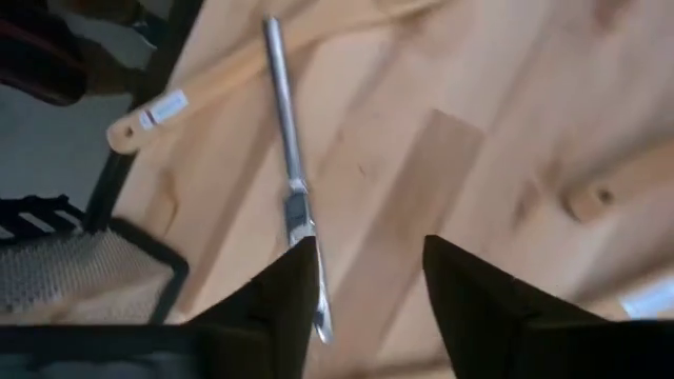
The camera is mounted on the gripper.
Is the knife @ (x=295, y=190) rightward of where the gripper currently is? Yes or no?
No.
The knife @ (x=295, y=190): how far in front of the fingers, along the direction the hand points? Give it in cm.
12.9 centimeters.
